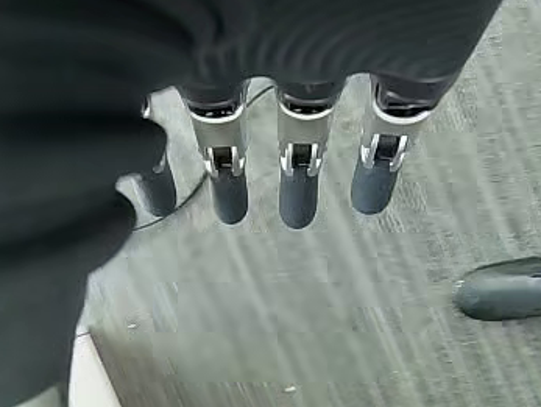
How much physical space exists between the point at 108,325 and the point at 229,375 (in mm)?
249

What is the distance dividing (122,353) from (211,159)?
0.772 m

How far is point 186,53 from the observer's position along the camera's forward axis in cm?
7.3

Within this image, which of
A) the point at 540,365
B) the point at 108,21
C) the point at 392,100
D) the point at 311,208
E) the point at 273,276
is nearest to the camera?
the point at 108,21

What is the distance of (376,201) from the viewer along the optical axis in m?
0.197

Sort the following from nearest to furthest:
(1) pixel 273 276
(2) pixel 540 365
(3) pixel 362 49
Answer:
(3) pixel 362 49 → (2) pixel 540 365 → (1) pixel 273 276

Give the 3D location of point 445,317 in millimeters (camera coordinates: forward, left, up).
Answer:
(643, -230, -151)

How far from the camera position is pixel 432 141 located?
2.114 feet

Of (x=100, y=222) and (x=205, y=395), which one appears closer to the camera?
(x=100, y=222)

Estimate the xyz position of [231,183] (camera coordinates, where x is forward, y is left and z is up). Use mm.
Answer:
(182, 14, 7)

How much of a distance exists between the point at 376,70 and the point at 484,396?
2.152 feet

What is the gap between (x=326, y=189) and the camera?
69.2 cm

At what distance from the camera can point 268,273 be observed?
0.730 metres

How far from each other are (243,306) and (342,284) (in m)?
0.161

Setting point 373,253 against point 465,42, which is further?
point 373,253

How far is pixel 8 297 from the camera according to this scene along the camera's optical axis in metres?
0.052

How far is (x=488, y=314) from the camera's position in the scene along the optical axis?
24.02 inches

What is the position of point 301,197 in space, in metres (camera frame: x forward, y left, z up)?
(0.189, -0.012, 0.002)

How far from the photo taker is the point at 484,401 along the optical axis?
2.062 ft

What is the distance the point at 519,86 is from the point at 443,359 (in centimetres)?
34.7

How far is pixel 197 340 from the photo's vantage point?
2.574 ft

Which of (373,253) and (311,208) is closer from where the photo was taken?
(311,208)

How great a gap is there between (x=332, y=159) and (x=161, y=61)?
0.632m
